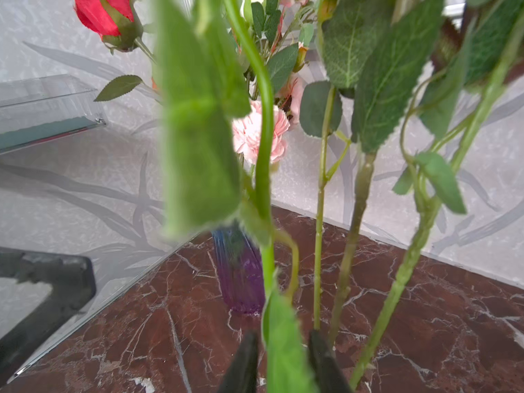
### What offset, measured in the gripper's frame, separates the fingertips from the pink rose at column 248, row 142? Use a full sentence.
To land the fingertips on the pink rose at column 248, row 142, translate the gripper 3.1 cm left, 3.4 cm up and 19.0 cm forward.

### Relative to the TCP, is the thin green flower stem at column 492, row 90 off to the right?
Yes.

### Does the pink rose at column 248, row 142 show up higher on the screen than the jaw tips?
Yes.

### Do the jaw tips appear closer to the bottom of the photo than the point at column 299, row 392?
No.

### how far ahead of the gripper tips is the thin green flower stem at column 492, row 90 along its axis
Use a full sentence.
Projected onto the approach axis, the distance from the fingertips to the thin green flower stem at column 492, row 90 comes to 3.7 cm.

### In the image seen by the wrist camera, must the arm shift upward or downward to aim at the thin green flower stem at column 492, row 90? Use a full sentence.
In the camera picture, the jaws need to travel toward the thin green flower stem at column 492, row 90 by going up.

